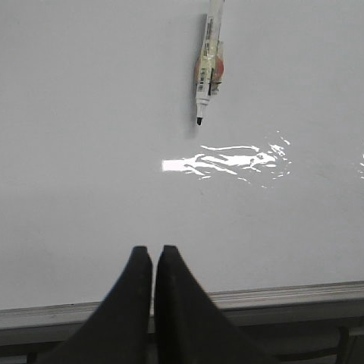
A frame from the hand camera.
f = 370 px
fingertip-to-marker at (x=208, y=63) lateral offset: right 5.9 cm
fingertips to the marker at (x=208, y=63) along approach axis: 29.0 cm
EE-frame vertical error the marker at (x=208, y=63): up 3.7 cm
